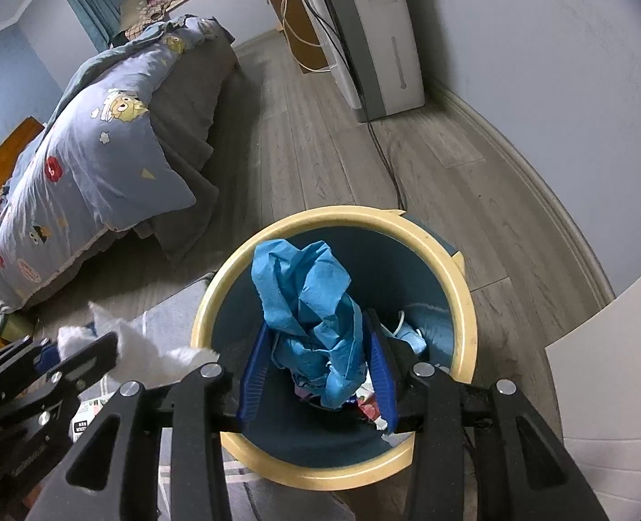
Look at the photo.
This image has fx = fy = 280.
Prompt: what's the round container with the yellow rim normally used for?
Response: holding trash

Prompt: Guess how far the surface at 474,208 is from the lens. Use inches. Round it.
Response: 20

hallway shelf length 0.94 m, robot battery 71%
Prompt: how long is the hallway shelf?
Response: 0.94 m

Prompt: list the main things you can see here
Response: gripper, trash bin, crumpled blue item, bed with bedding, cables, wood-look floor

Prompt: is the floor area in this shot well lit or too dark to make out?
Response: well lit

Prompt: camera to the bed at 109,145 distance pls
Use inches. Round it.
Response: 17

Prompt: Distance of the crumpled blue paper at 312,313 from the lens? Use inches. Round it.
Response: 4

